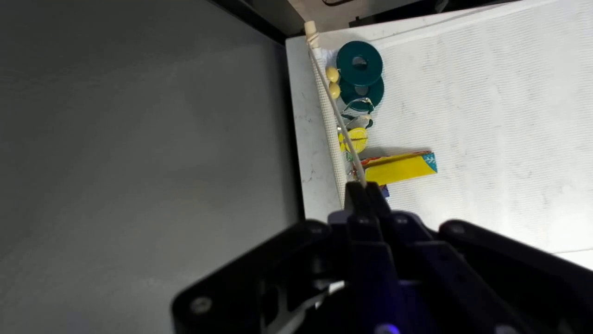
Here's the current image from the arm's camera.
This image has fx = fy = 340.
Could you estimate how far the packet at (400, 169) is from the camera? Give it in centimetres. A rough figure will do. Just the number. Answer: 43
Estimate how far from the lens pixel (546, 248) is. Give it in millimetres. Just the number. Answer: 414
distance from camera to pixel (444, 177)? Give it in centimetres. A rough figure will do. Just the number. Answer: 42
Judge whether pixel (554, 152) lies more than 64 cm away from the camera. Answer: no
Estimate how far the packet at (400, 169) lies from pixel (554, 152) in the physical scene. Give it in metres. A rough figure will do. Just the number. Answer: 0.17
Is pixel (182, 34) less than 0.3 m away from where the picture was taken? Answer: yes
